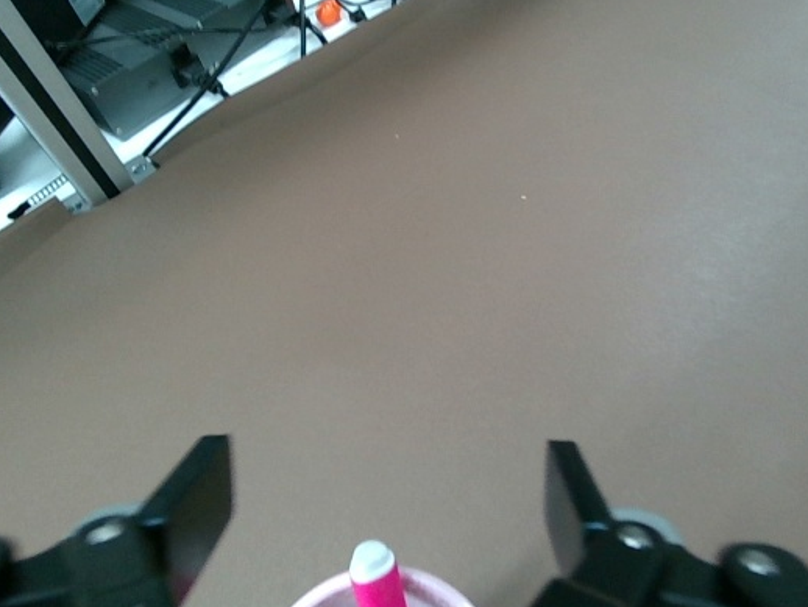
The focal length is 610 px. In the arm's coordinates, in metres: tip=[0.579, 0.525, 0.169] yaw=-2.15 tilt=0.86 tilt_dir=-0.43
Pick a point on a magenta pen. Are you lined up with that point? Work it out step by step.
Magenta pen: at (375, 579)
Spot straight below the gripper: (473, 594)
Gap right in the image ≈ -0.025 m
Gap up in the image ≈ -0.014 m, after correcting for the viewing angle (in raw pixels, the point is above the landing spot)
Image right, in the arm's axes = (cos(yaw), sin(yaw)) = (cos(-2.15), sin(-2.15)) = (-0.547, -0.837)
Image up, in the arm's axes = (-sin(yaw), cos(yaw)) = (0.837, -0.547)
Move = gap right × image right + gap up × image up = -0.025 × (-0.547, -0.837) + (-0.014) × (0.837, -0.547) = (0.002, 0.029) m
Goal = tip + move = (0.579, 0.525) + (0.002, 0.029) = (0.581, 0.554) m
Length of the move = √(0.002² + 0.029²) = 0.029 m
Lined up (within 0.02 m)? 0.029 ≥ 0.02, so no
